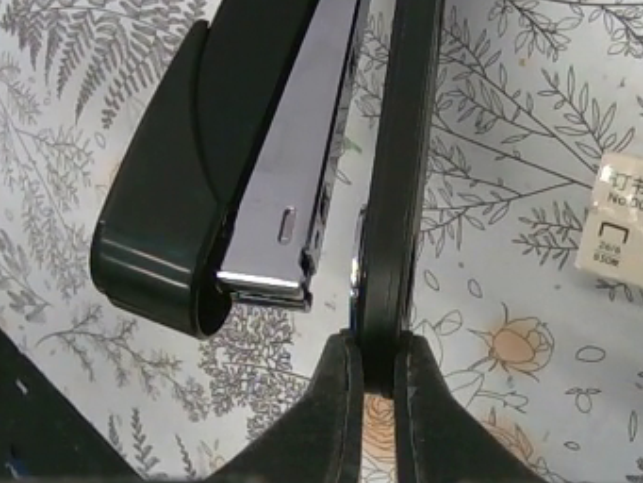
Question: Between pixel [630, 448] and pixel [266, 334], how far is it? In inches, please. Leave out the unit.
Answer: 5.4

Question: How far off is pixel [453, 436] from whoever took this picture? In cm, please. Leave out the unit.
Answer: 8.9

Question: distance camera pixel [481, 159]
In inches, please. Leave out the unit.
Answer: 8.5

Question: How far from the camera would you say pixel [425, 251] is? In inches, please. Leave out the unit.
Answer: 9.1

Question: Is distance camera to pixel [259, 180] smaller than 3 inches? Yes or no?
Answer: no

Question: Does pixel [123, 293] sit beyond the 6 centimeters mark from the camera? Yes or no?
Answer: yes

